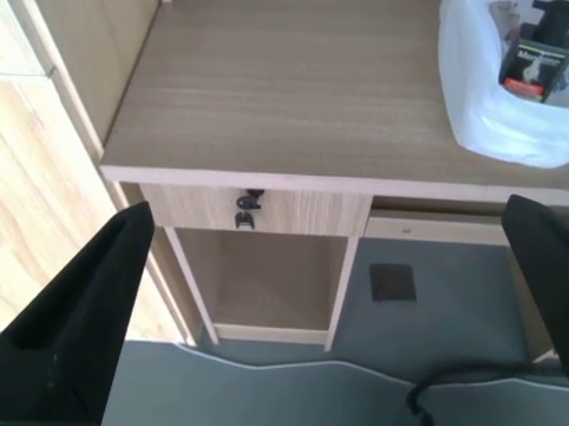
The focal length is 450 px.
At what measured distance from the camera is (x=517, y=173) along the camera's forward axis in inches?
20.74

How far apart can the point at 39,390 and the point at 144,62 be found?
621 mm

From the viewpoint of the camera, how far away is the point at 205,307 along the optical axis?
37.48 inches

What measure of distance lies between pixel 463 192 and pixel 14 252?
678 millimetres

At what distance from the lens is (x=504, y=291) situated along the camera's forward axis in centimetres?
123.5

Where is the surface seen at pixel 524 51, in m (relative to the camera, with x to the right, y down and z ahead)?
(0.264, -0.178, 0.517)

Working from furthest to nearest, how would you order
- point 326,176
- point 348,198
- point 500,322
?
point 500,322, point 348,198, point 326,176

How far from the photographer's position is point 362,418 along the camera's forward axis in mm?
1048

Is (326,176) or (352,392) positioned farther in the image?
(352,392)

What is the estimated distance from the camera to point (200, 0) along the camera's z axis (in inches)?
28.41

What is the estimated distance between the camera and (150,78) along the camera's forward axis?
613 millimetres

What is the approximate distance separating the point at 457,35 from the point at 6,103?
494mm

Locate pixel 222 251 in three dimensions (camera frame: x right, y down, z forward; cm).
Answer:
(-15.0, 9.4, 110.6)

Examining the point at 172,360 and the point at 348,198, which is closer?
the point at 348,198

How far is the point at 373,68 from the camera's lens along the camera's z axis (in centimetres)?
63.3

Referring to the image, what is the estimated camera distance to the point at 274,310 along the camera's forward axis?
3.490 ft

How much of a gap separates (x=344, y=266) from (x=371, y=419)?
0.49 metres

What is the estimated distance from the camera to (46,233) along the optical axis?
26.79 inches

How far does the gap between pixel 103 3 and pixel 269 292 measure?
2.369 ft

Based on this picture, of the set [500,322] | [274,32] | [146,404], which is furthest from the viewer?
[500,322]

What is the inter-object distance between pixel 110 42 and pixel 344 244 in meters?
0.46

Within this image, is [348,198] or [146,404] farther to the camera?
[146,404]

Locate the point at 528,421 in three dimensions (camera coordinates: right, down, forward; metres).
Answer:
(0.566, 0.485, 1.049)
